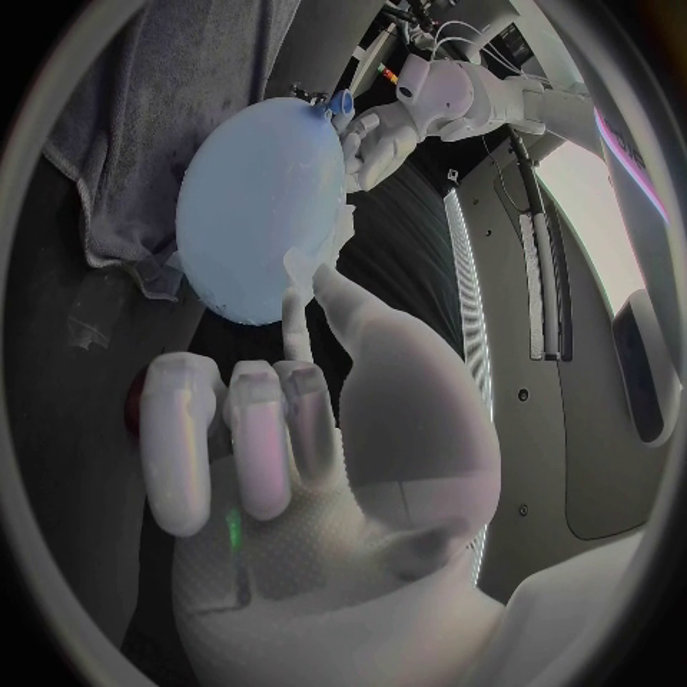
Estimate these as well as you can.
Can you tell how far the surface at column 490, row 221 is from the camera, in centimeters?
I'd estimate 140.8 centimeters.
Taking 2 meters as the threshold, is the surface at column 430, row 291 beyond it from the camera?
No
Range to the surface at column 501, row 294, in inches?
Maybe 48.6 inches.
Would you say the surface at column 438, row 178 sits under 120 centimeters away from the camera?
No
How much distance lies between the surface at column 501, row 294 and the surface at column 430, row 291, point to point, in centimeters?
~67.0 centimeters
